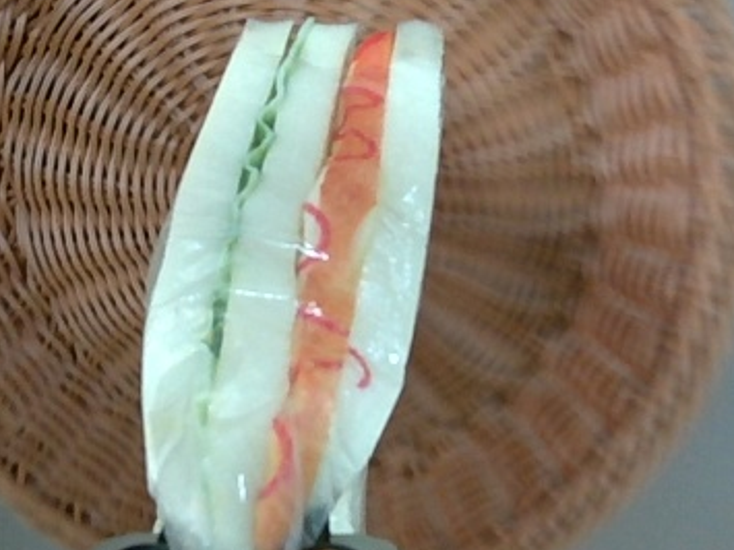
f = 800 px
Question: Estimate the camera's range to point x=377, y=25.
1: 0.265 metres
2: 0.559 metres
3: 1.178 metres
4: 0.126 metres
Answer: 1: 0.265 metres

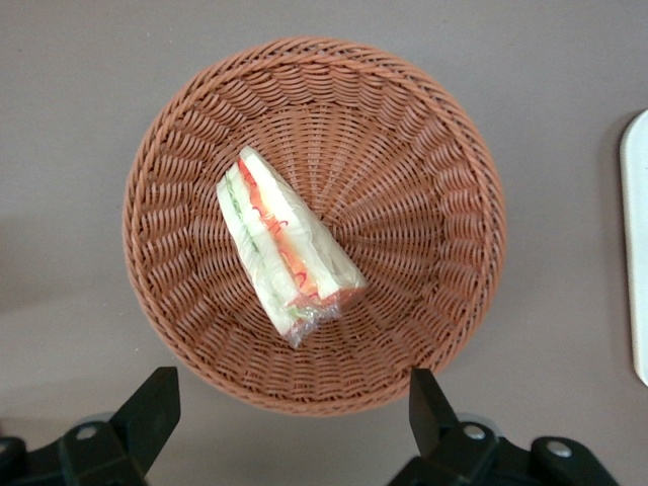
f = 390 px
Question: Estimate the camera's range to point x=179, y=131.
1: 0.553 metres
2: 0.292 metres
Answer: 2: 0.292 metres

